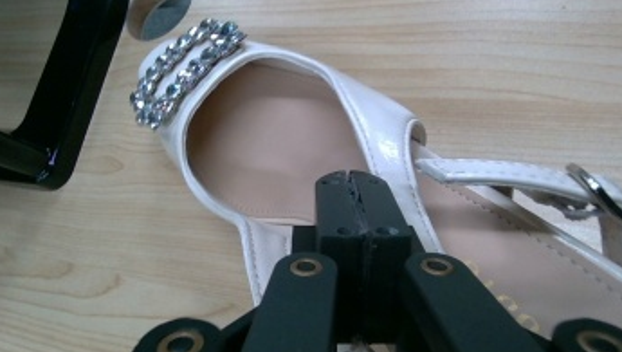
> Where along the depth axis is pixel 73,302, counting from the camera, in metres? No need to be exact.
Roughly 0.20 metres from the viewpoint.
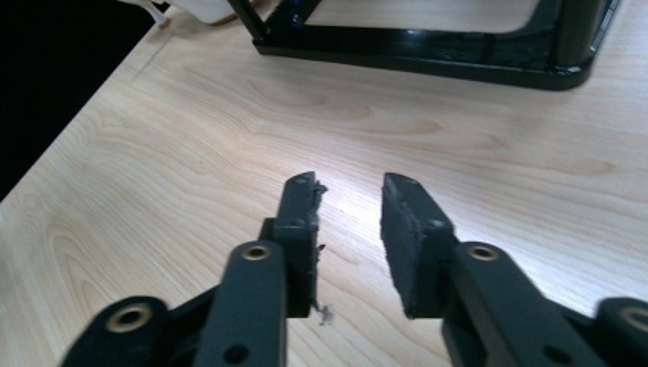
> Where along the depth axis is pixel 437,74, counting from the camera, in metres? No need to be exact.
Roughly 0.22 metres from the viewpoint.
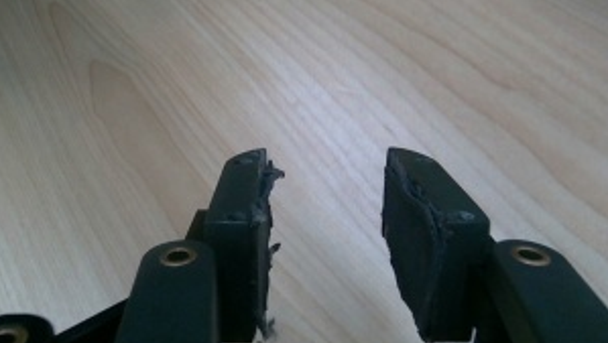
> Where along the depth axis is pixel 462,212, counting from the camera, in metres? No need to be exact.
Roughly 0.08 metres from the viewpoint.
